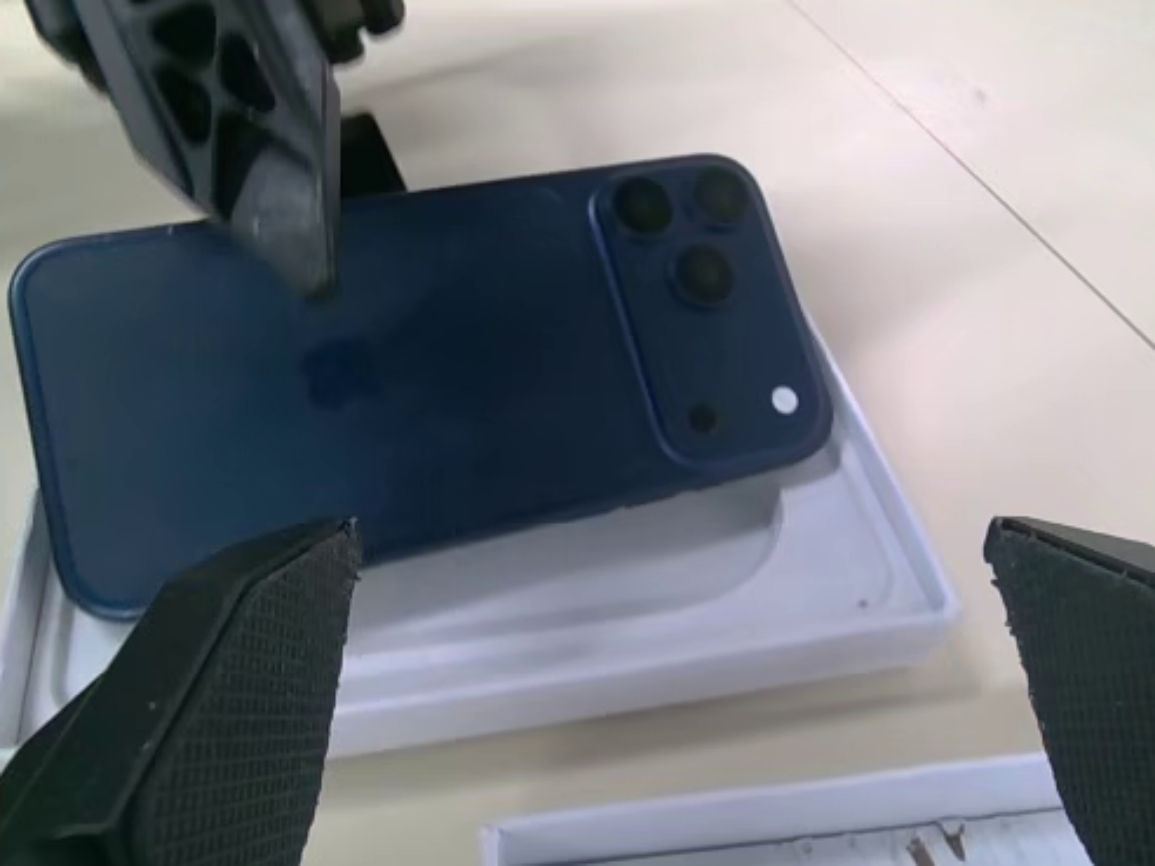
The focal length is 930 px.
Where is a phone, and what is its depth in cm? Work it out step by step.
Pixel: (562, 346)
Opposite edges: (34, 442), (790, 282)
Size in pixels = √((790 − 34)² + (442 − 282)²) = 773 px
Actual size ≈ 15.2 cm
Depth = focal length × actual size ÷ size in pixels = 930 × 15.2 ÷ 773 = 18.3 cm
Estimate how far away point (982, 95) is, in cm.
33.3
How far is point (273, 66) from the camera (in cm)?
12.1
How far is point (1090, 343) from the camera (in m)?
0.256
